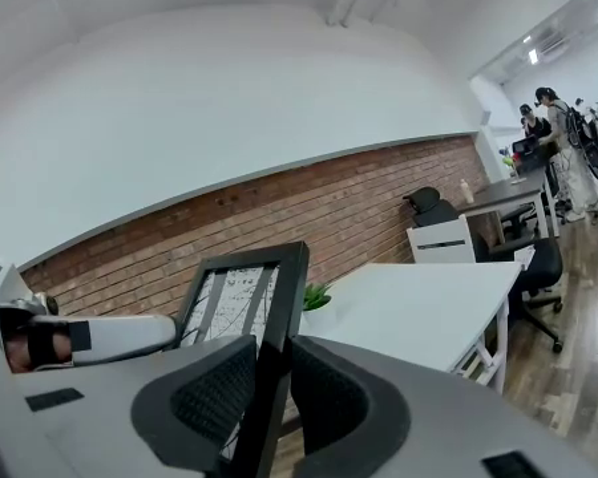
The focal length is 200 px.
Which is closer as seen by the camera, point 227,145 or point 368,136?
point 227,145

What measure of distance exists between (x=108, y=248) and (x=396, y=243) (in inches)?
68.00

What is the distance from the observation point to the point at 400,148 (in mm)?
1515

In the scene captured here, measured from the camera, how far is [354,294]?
33.09 inches

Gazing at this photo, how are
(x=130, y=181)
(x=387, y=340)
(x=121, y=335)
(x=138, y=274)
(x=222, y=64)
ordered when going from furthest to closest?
(x=222, y=64) → (x=138, y=274) → (x=130, y=181) → (x=387, y=340) → (x=121, y=335)

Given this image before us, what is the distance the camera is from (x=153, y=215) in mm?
854

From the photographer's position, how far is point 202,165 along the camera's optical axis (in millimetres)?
845

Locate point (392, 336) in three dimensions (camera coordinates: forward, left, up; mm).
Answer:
(463, -240, -243)

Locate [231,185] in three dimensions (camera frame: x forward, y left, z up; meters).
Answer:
(1.017, 0.355, 0.291)

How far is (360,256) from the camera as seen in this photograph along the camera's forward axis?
4.027 ft

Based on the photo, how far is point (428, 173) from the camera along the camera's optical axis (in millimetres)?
1604

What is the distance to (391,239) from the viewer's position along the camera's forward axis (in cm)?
133.2

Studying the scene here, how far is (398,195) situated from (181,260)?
1.472 m

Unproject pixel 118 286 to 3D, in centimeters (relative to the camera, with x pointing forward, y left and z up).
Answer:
(74.8, 87.8, -23.7)

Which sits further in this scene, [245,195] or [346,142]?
[346,142]

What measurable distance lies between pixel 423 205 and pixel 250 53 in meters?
1.510

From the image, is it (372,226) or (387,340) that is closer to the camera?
(387,340)

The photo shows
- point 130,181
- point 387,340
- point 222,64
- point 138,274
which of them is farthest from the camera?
point 222,64

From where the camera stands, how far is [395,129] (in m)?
1.337

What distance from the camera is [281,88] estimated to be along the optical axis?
3.463 feet

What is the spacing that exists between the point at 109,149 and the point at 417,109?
2.256 metres

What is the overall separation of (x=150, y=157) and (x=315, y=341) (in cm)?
105.5

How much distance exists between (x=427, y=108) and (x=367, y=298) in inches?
75.74
